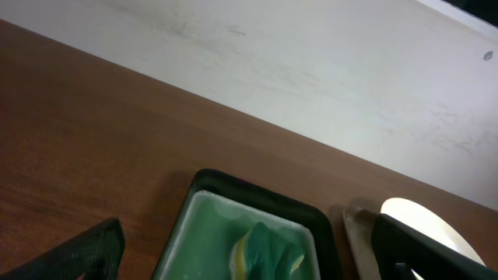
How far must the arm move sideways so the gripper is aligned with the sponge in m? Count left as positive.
-0.018
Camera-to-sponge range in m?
0.262
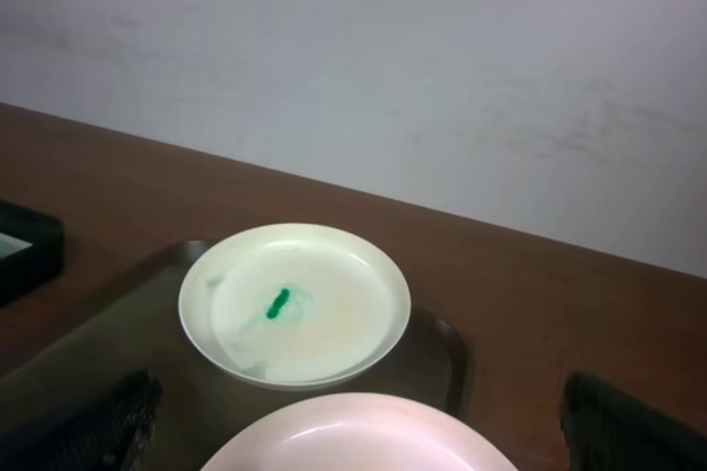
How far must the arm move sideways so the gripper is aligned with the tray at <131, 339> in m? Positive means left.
+0.171
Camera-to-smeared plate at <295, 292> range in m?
0.396
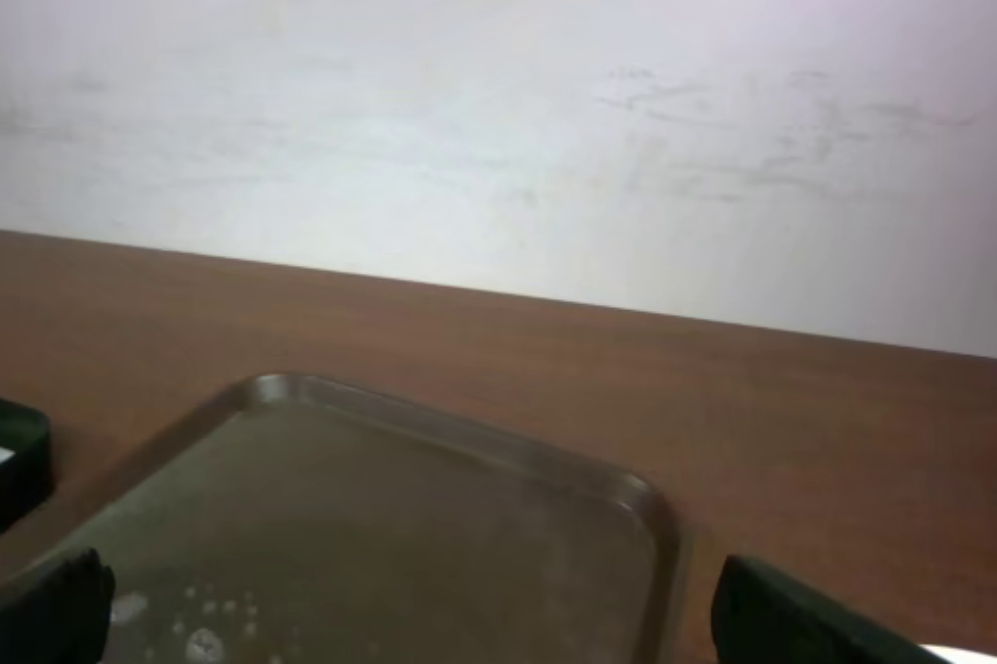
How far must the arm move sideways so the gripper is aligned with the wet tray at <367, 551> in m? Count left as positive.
+0.022
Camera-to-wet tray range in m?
0.329
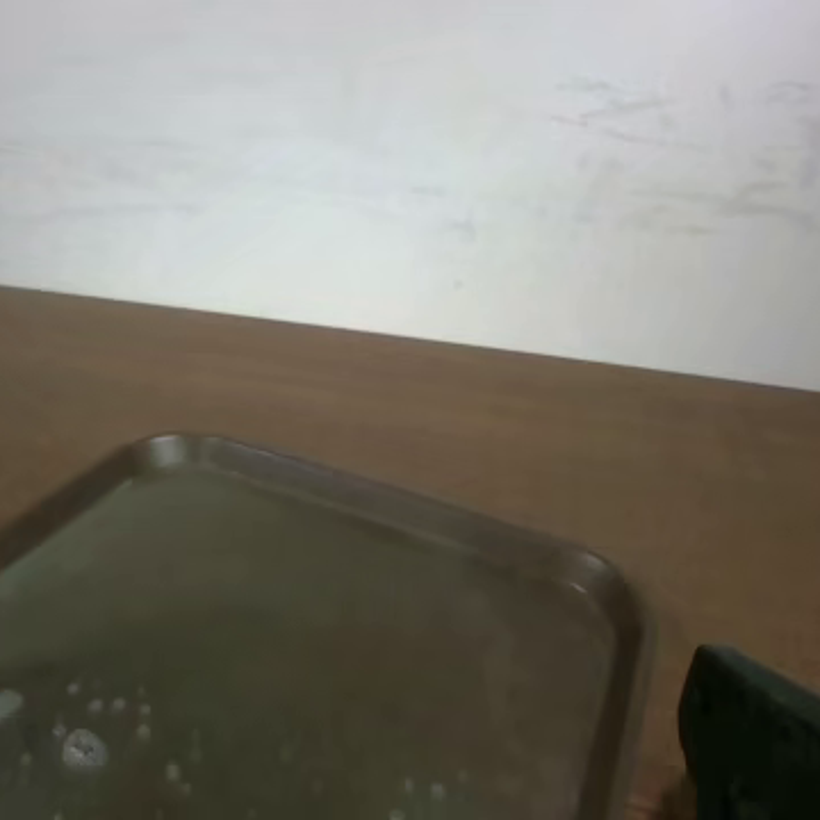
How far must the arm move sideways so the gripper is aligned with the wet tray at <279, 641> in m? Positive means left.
+0.022
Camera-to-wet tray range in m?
0.329
